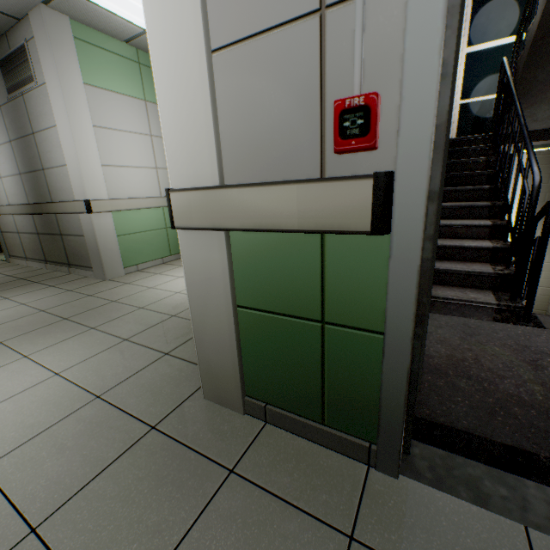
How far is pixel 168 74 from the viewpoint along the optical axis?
1090 mm

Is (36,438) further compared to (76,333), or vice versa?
(76,333)

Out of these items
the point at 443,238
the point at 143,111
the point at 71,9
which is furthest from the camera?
the point at 143,111

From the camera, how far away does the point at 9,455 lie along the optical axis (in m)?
1.29

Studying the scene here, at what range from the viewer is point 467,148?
3.86 m

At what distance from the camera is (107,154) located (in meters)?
3.93

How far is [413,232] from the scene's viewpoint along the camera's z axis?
0.82 meters

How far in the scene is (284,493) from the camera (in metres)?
1.06

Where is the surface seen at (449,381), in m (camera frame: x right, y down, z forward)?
(1.01, 0.62, 1.60)

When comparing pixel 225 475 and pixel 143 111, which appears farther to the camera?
pixel 143 111

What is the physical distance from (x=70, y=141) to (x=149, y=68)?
1.85 metres

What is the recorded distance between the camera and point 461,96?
548cm

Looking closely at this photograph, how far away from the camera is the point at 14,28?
3.51 meters

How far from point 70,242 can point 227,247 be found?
171 inches

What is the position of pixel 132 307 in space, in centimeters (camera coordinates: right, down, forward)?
(-154, 35, 298)

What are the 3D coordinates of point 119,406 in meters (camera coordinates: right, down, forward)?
(-0.88, 0.74, 1.55)

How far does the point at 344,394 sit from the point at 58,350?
89.6 inches

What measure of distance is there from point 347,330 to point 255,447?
72 centimetres

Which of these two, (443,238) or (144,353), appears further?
(443,238)

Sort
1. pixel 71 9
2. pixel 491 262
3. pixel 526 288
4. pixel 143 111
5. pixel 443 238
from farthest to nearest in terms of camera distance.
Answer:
pixel 143 111, pixel 71 9, pixel 443 238, pixel 491 262, pixel 526 288

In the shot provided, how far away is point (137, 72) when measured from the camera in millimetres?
4188

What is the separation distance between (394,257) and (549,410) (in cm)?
133

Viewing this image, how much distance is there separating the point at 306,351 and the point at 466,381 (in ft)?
3.62
